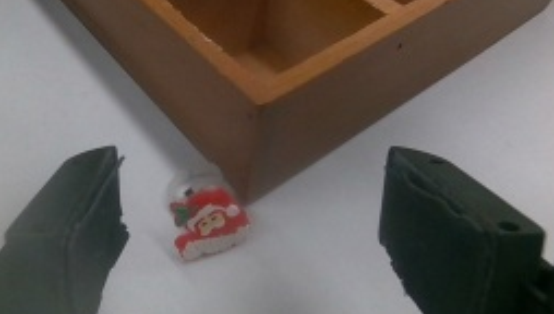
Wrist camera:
Question: Roughly how far is the Santa charm at x=208, y=216 from pixel x=380, y=267 in the actual scene?
Answer: The segment joining the Santa charm at x=208, y=216 and pixel x=380, y=267 has a length of 2.3 inches.

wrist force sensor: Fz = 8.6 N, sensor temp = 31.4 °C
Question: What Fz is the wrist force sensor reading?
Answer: 8.6 N

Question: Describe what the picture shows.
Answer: A small red and white Santa trinket with a clear part behind it lies on a white surface by the corner of a brown wooden box, with two dark gripper fingers at the sides.

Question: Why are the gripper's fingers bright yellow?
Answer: They aren't; they're dark grey-green.

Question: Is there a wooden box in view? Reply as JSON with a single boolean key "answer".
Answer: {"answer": true}

